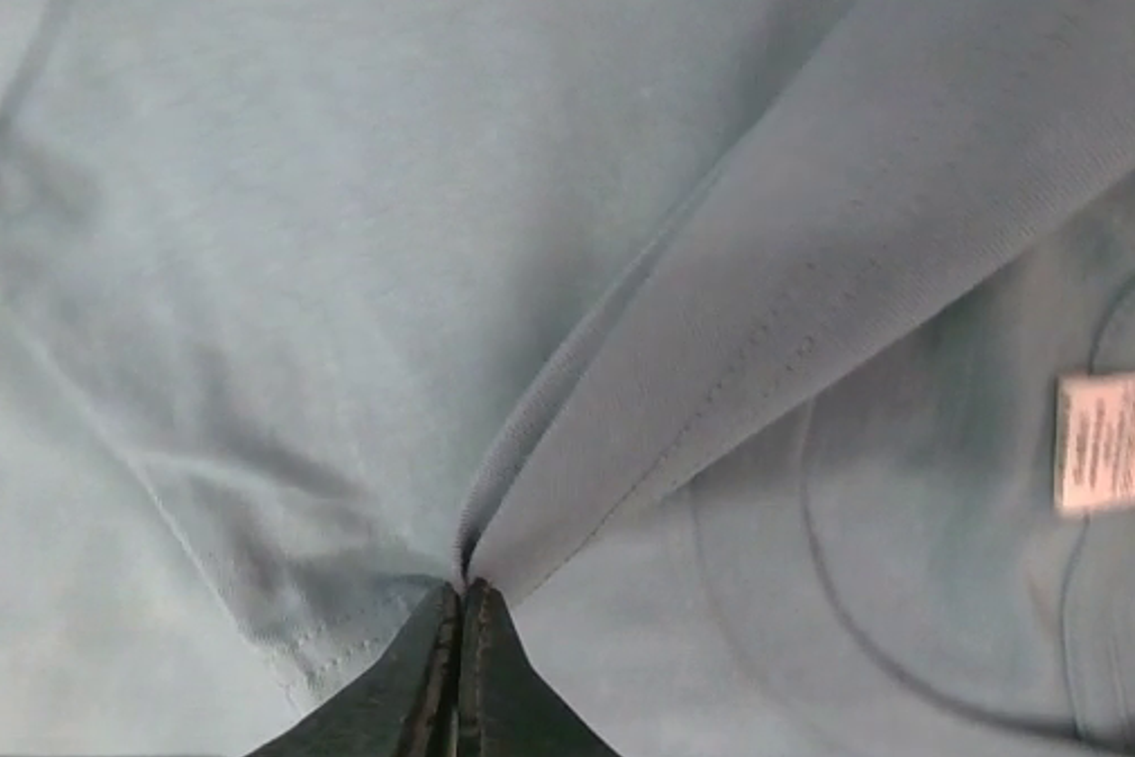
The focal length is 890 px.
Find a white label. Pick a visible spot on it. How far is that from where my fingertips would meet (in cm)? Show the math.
Where the fingertips would meet: at (465, 610), depth ≈ 14.9 cm
White label: at (1104, 414), depth ≈ 16.8 cm
Ahead = object depth - fingertip depth = 16.8 - 14.9 = 1.9 cm
Right of the fingertips ≈ 12.2 cm
Down from the fingertips ≈ -3.5 cm
Straight-line distance = √(ahead² + right² + down²) = √(1.9² + 12.2² + (-3.5)²) = 12.8 cm
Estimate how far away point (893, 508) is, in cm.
18.4
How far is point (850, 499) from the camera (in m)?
0.183
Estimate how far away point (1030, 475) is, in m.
0.181
